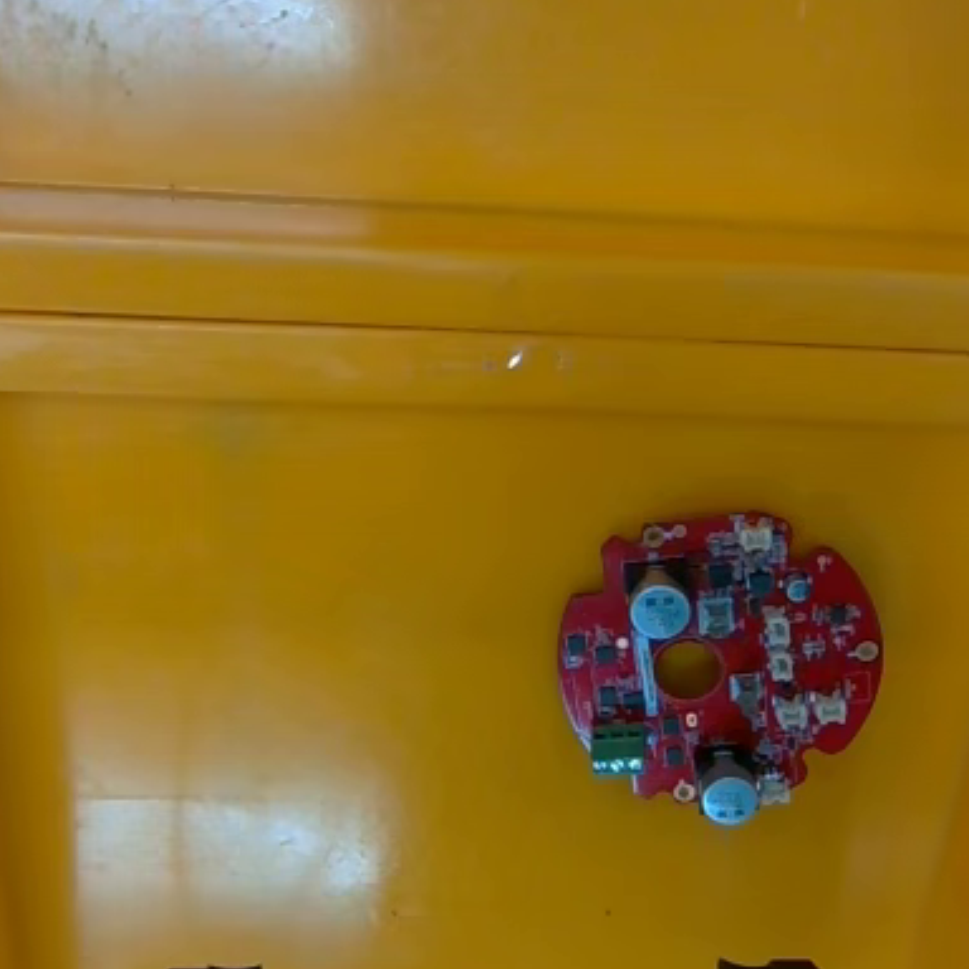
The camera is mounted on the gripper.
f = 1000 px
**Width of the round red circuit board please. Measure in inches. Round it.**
About 3 inches

